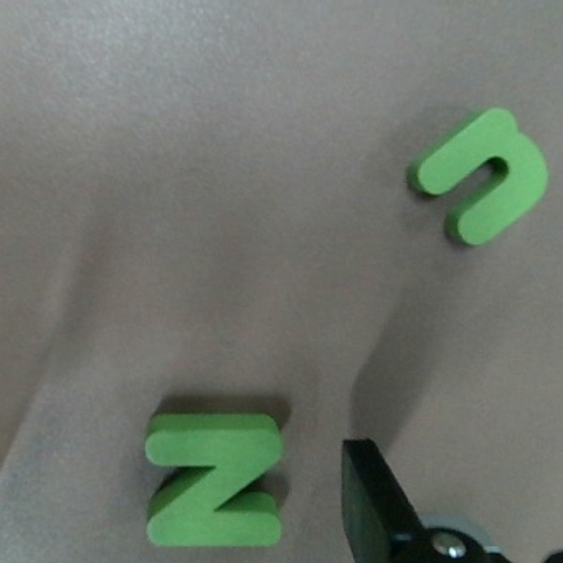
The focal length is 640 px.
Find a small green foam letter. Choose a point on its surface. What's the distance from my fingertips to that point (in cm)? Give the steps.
Where the fingertips would meet: pixel (154, 451), depth ≈ 16.4 cm
Small green foam letter: pixel (205, 509), depth ≈ 14.8 cm
Ahead = object depth - fingertip depth = 14.8 - 16.4 = -1.6 cm
Right of the fingertips ≈ 1.3 cm
Down from the fingertips ≈ 0.8 cm
Straight-line distance = √(ahead² + right² + down²) = √((-1.6)² + 1.3² + 0.8²) = 2.2 cm
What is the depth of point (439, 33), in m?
0.138
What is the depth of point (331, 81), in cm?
14.0
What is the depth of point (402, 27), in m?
0.138
